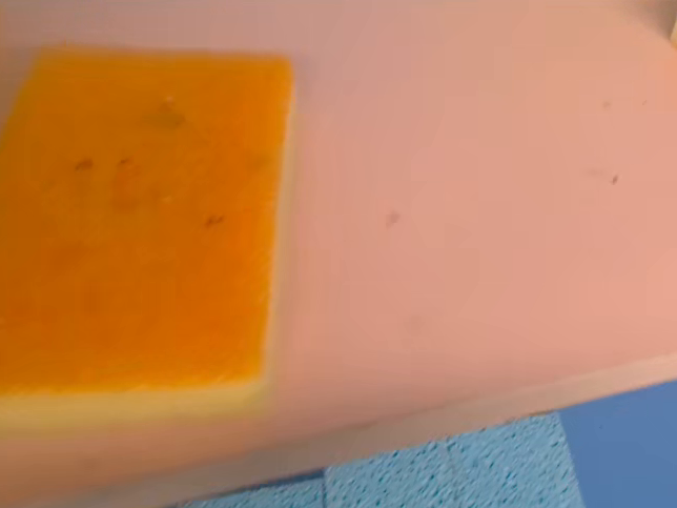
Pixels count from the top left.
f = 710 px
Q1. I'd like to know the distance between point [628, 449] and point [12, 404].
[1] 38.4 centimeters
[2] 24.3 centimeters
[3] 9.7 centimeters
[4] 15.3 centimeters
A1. [1]

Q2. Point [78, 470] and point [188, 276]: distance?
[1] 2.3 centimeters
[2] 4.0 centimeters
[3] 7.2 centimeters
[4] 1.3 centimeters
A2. [2]

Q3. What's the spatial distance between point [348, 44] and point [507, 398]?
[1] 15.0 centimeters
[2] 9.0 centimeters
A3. [1]

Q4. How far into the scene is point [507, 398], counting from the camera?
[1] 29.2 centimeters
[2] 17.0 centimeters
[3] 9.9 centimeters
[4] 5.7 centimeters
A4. [2]

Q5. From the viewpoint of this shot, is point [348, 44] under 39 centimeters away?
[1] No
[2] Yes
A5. [2]

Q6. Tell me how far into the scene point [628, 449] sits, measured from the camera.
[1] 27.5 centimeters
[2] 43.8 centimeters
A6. [2]

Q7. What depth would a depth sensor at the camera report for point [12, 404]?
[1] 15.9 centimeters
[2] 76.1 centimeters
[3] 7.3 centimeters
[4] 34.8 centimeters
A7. [1]

